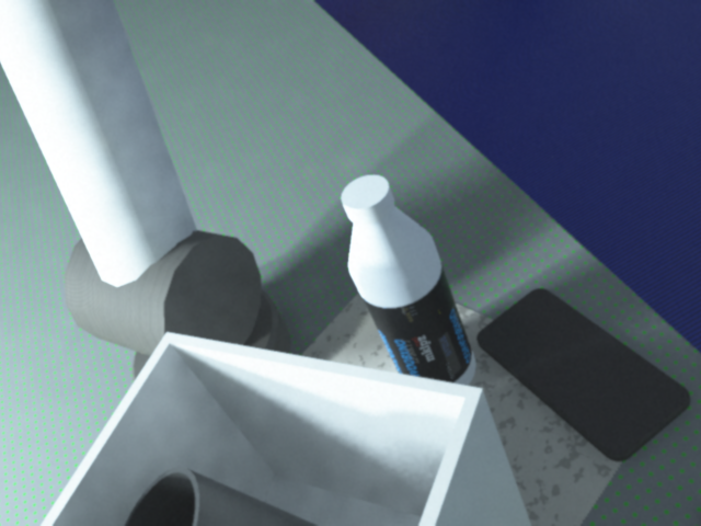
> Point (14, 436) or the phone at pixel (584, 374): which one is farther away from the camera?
I'd go with point (14, 436).
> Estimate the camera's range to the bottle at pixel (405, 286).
Around 47.6 centimetres.
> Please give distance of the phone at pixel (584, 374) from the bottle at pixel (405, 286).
roughly 15.4 centimetres
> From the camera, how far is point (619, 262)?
147.7 centimetres from the camera.
